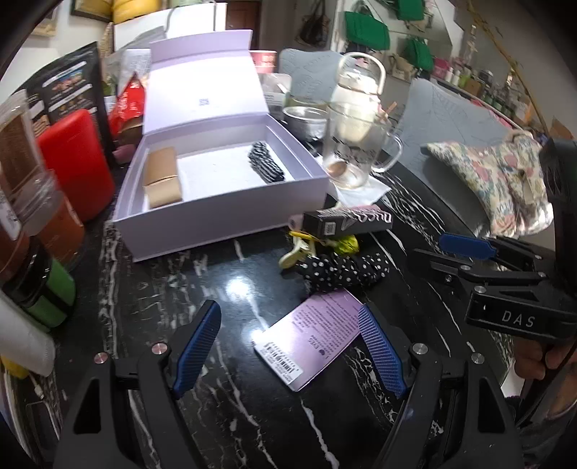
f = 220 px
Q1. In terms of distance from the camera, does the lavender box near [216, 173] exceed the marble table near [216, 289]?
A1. Yes

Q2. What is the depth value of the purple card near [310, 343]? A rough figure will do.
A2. 6 inches

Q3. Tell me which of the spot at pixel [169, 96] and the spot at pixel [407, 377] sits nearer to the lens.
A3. The spot at pixel [407, 377]

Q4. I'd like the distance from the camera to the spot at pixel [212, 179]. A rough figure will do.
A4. 11 inches

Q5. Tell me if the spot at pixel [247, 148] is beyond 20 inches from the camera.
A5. No

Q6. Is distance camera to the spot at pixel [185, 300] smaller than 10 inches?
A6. Yes

